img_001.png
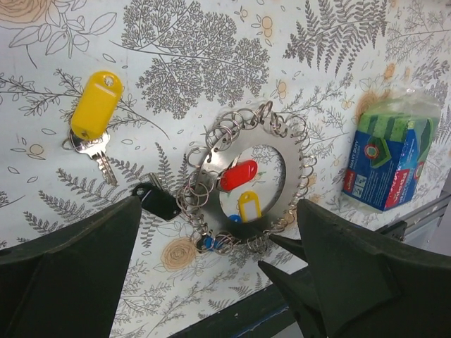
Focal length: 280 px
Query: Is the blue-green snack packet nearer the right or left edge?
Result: right
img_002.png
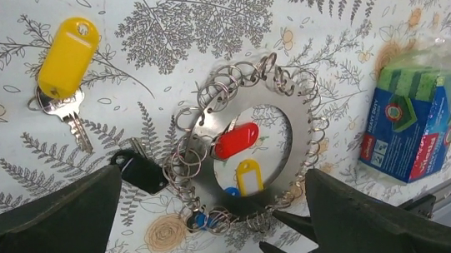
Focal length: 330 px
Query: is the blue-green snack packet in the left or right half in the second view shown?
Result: right
